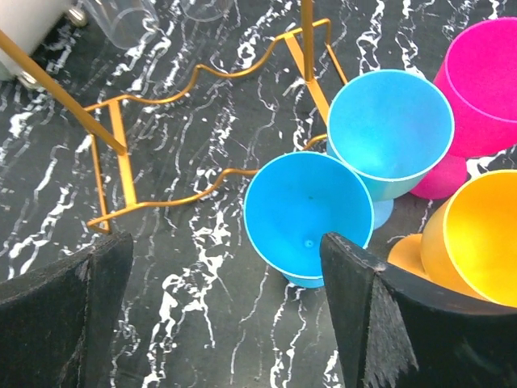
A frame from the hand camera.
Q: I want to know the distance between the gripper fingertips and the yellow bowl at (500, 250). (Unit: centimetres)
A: 23.7 centimetres
